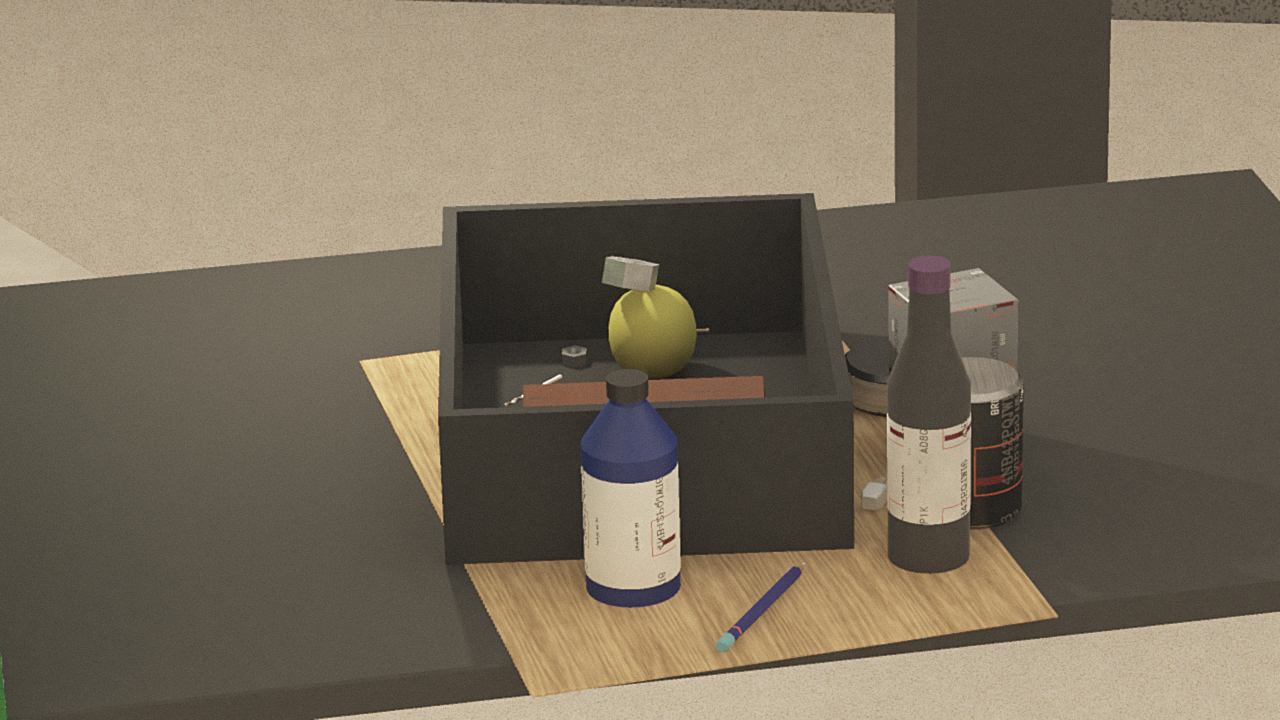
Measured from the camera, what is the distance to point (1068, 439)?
3219mm

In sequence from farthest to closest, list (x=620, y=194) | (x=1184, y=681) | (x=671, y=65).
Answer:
(x=671, y=65) > (x=620, y=194) > (x=1184, y=681)

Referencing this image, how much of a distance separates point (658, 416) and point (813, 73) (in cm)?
336.3

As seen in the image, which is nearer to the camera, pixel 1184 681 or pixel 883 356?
pixel 883 356

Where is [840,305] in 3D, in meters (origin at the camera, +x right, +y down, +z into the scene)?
(0.167, -0.045, 3.465)

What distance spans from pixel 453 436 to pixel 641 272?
32.7 cm

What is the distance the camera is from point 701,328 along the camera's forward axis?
340.5 centimetres

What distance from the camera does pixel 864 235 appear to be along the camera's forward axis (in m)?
3.601

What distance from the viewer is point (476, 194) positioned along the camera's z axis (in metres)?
5.870

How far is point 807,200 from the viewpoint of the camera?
3.356 meters

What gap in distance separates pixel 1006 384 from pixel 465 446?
1.307 feet

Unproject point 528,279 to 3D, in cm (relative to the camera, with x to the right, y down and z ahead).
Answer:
(-9.0, -6.5, 338.1)

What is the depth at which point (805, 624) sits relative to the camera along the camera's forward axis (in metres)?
2.951

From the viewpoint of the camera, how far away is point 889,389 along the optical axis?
9.779 feet

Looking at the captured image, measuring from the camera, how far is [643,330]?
328.5 cm

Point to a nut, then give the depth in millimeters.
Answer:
[630, 273], 3275 millimeters

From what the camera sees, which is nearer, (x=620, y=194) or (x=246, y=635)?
(x=246, y=635)

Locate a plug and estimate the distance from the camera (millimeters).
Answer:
[875, 494], 3106 millimeters

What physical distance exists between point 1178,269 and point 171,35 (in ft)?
10.648
